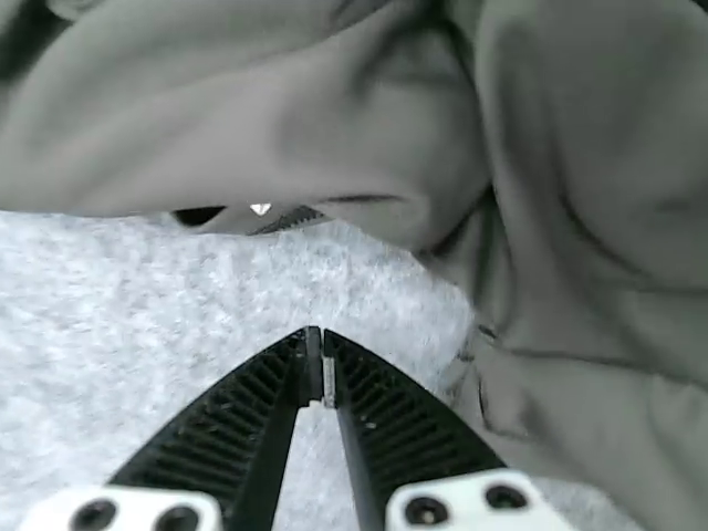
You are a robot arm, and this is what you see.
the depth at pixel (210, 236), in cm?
17.1 cm
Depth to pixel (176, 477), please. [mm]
81 mm
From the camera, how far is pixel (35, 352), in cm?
19.0 cm
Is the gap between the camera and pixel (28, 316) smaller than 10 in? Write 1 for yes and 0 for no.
1
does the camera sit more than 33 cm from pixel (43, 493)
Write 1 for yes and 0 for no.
0
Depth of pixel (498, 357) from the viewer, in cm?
17.6 cm
